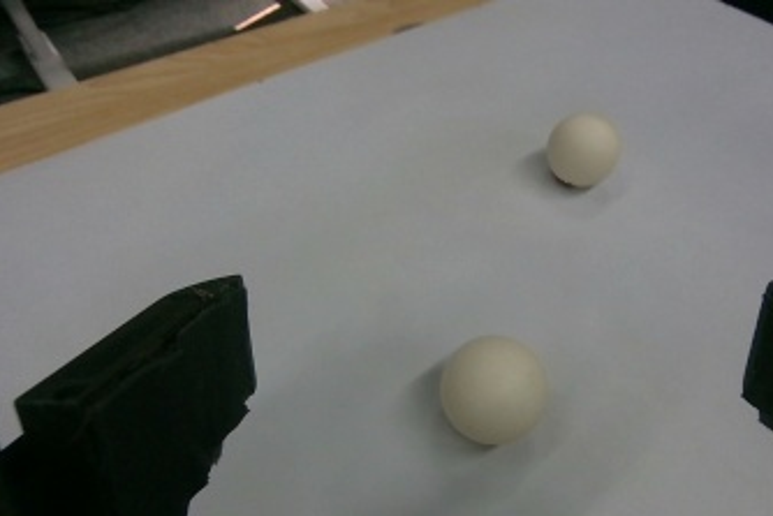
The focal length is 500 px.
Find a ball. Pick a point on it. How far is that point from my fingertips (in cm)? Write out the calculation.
Where the fingertips would meet: at (494, 311), depth ~ 11.4 cm
Ball: at (494, 380), depth ~ 17.4 cm
Forward = object depth - fingertip depth = 17.4 - 11.4 = 6.0 cm
Right of the fingertips ~ 0.5 cm
Down from the fingertips ~ 2.8 cm
Total distance = sqrt(forward**2 + right**2 + down**2) = sqrt(6.0**2 + 0.5**2 + 2.8**2) = 6.6 cm
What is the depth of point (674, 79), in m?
0.377
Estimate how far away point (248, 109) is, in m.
0.309
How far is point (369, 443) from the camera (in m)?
0.193
